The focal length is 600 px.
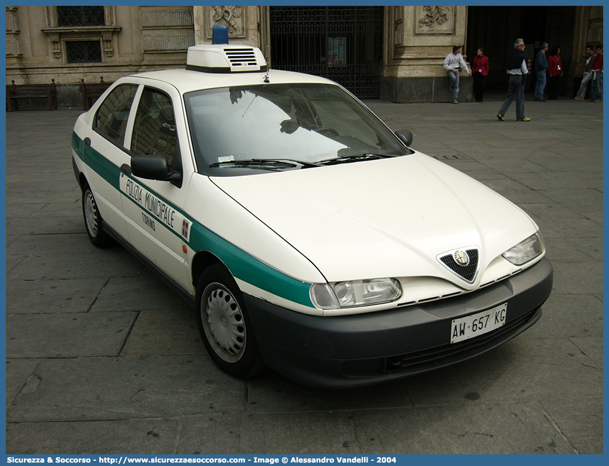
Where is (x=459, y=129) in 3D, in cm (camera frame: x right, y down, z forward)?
(330, -219, 1271)

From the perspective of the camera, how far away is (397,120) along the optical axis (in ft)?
46.8

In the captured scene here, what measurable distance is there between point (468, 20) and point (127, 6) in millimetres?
14855

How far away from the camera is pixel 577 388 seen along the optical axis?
3.13m

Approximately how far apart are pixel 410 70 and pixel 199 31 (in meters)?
6.39

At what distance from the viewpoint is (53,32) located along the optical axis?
1872 cm

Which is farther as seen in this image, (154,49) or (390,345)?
(154,49)

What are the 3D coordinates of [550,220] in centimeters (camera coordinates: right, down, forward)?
(251, -13, 612)

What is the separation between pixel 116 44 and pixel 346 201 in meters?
18.0

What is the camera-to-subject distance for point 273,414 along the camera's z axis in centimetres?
295

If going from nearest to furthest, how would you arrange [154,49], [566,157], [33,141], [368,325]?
[368,325], [566,157], [33,141], [154,49]

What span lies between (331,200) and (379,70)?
58.1ft

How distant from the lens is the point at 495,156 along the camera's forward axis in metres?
9.59

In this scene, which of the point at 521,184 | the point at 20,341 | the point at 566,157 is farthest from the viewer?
the point at 566,157

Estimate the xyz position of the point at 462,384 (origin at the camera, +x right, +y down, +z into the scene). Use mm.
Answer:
(841, 807, 3195)

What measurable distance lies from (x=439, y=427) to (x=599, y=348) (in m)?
1.34

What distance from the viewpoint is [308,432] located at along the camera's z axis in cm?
282

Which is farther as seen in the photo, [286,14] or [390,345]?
[286,14]

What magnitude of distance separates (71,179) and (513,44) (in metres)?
23.1

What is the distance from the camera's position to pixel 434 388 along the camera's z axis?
3166 millimetres

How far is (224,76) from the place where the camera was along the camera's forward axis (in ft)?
14.0

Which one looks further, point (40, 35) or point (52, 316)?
point (40, 35)

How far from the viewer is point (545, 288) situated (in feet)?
10.5
